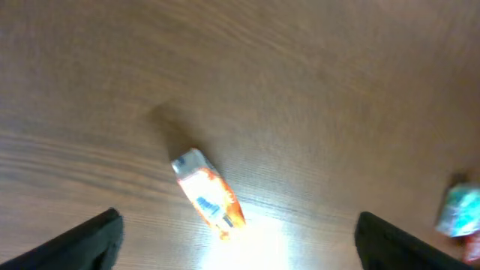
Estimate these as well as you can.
**The orange packet seen at (211, 195): how wide? Tell me briefly.**
Maybe 3.0 centimetres.

**I'm curious how long the orange packet seen at (211, 195) is. Tell me briefly.**
8.0 centimetres, roughly.

